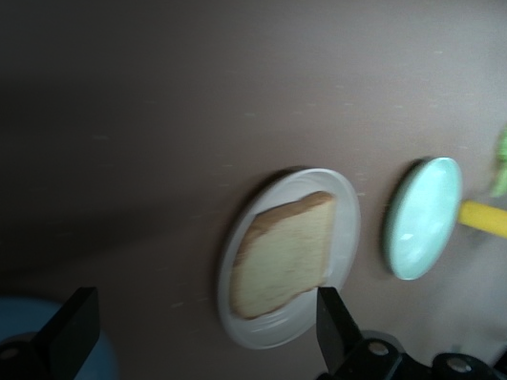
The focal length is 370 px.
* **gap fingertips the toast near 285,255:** 244 millimetres
